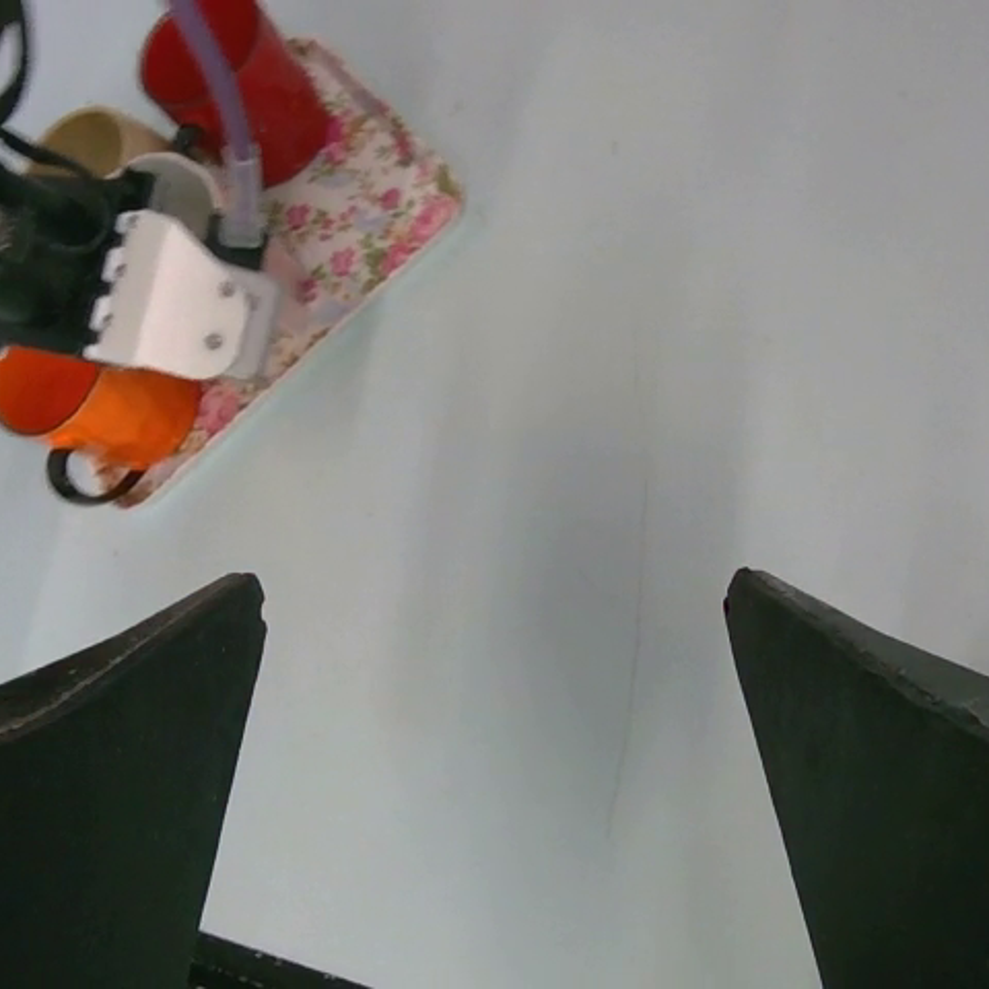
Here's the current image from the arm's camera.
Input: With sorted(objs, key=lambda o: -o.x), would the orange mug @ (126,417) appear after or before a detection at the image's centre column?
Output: after
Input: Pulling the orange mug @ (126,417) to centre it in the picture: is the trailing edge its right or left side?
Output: left
